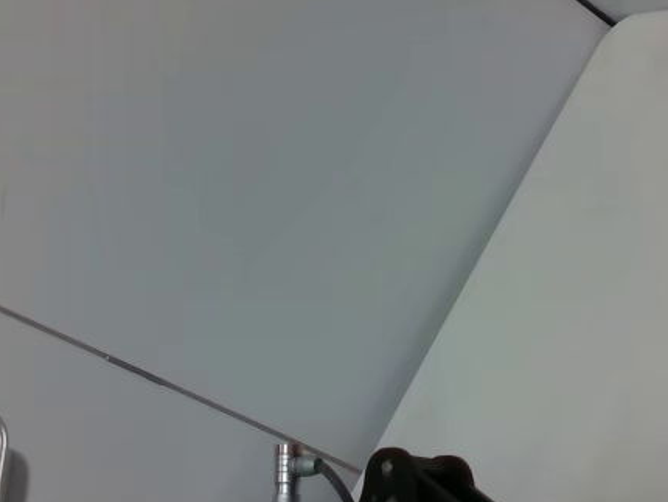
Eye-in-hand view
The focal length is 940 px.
Input: How much further from the camera does the spot at column 496, row 162 appear to be than the spot at column 650, row 485?
1: 662 millimeters
2: 301 millimeters
Output: 2: 301 millimeters
Input: How far off is the spot at column 115, row 199 from whoever took this picture?
1: 679 millimeters
2: 145 millimeters
3: 313 millimeters
4: 67 millimeters
Output: 1: 679 millimeters
Input: Let me know the depth of the spot at column 640, row 0.
1: 339 millimeters
2: 717 millimeters
Output: 2: 717 millimeters
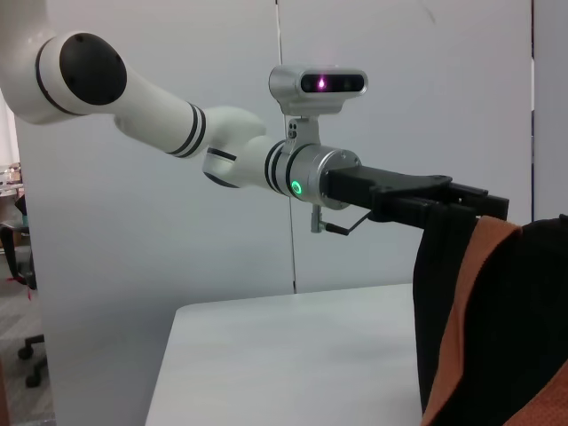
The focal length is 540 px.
Input: How far off is the spot at column 396, row 281 from whoever took this picture?
1: 460 millimeters
2: 939 millimeters
Output: 2: 939 millimeters
Input: Let me know the depth of the spot at column 256, row 47.
1: 1548 millimeters
2: 838 millimeters
Output: 2: 838 millimeters
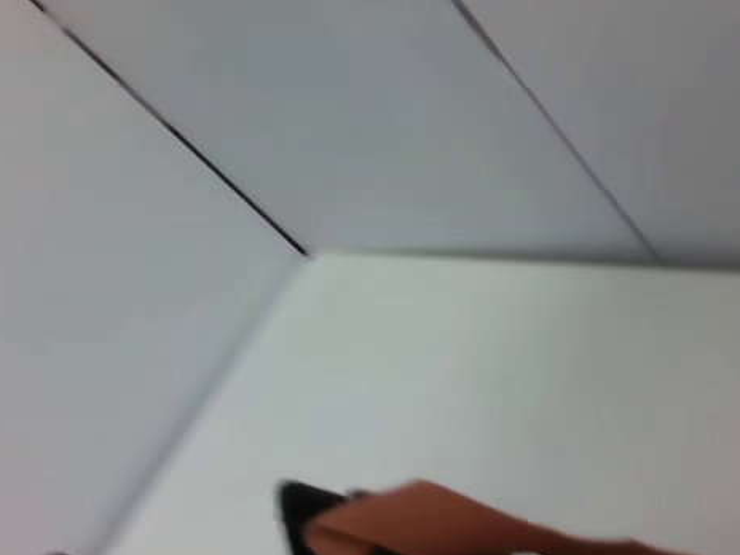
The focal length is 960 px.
Input: How far off is the spot at column 381, row 247 from whoever took this picture?
1: 857 millimeters
2: 2146 millimeters
3: 3396 millimeters
4: 1356 millimeters
Output: 1: 857 millimeters
Input: Let me know the depth of the spot at column 664, row 373.
1: 549 millimeters
2: 163 millimeters
3: 1008 millimeters
4: 299 millimeters
Output: 1: 549 millimeters
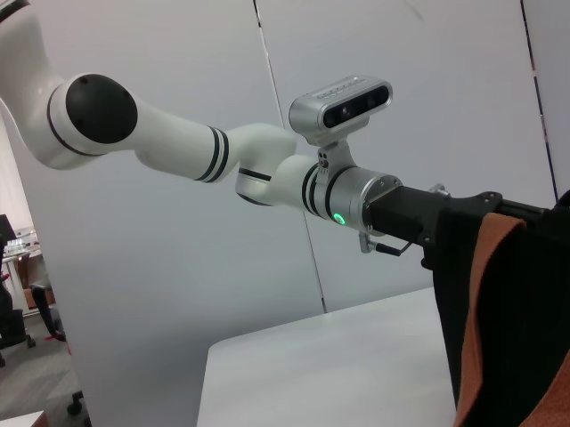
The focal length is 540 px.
Input: How far off is the spot at column 142, row 276 from whoever took this picture?
1: 1522 millimeters
2: 857 millimeters
Output: 2: 857 millimeters
Input: Let me know the depth of the spot at column 549, row 145.
1: 924 millimeters
2: 443 millimeters
Output: 1: 924 millimeters
